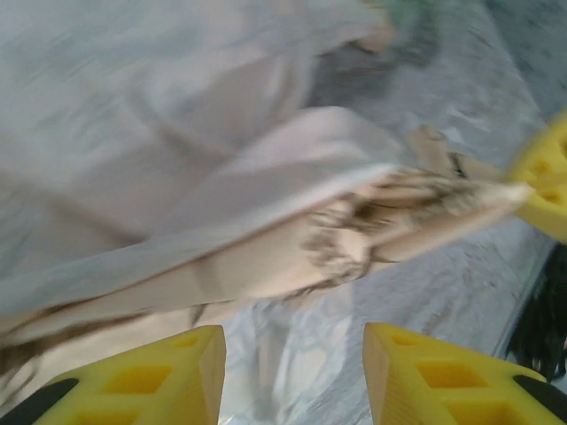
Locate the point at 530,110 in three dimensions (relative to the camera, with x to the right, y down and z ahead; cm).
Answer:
(35.9, -15.2, 50.9)

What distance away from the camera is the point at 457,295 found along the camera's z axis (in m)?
0.35

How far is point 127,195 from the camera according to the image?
21.3 cm

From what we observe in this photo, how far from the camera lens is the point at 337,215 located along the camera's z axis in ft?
0.49

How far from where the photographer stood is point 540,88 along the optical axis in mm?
546

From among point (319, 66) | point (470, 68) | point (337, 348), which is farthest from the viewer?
point (470, 68)

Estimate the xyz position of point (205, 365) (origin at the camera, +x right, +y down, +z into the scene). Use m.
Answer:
(-0.018, 0.033, 0.075)

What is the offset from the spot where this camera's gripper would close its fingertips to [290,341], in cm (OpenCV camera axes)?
(0.0, 5.6, 15.3)

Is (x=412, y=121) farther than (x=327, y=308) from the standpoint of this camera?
Yes

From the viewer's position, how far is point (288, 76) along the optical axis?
0.962ft

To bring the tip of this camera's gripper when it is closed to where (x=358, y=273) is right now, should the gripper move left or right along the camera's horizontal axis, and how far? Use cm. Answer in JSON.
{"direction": "right", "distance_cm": 3.1}

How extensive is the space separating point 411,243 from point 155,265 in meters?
0.11

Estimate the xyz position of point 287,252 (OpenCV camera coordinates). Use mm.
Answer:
(0, 16, 143)

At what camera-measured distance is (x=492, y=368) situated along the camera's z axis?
65 millimetres

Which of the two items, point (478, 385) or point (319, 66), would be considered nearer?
point (478, 385)

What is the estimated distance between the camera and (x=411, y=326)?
1.015ft

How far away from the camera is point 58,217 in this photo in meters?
0.19

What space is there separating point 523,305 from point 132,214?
43.3 centimetres

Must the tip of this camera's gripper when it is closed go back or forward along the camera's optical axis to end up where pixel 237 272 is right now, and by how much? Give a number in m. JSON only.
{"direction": "forward", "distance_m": 0.048}

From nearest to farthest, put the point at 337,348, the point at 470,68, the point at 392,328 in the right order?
the point at 392,328 < the point at 337,348 < the point at 470,68

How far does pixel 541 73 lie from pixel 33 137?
0.68 meters

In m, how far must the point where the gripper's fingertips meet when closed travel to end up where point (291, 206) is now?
0.06

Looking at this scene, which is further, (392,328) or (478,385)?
(392,328)

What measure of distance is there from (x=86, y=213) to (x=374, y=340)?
183 mm

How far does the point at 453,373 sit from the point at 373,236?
89 mm

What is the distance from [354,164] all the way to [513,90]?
472 millimetres

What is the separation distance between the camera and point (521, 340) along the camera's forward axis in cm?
38.3
